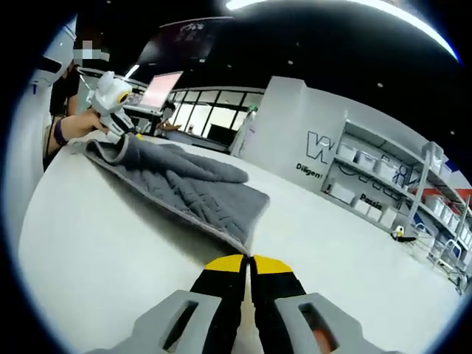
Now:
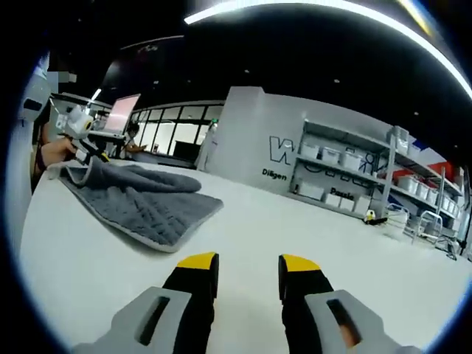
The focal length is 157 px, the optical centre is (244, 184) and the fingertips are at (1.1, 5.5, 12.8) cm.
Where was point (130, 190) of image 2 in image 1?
[172, 175]
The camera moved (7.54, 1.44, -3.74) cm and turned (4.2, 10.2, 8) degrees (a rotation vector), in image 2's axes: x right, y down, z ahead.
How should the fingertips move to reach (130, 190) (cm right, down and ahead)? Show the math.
In image 1: (172, 175)
Lens distortion: too large to triangulate
Depth ≈ 24.4 cm
Right of the camera ≈ -21.9 cm
Down from the camera ≈ 1.1 cm
Offset = (right, down, depth) − fingertips = (-21.9, 1.1, 24.4) − (1.1, 5.5, 12.8) = (-23.0, -4.4, 11.6) cm
Would the fingertips close on that exact spot? no
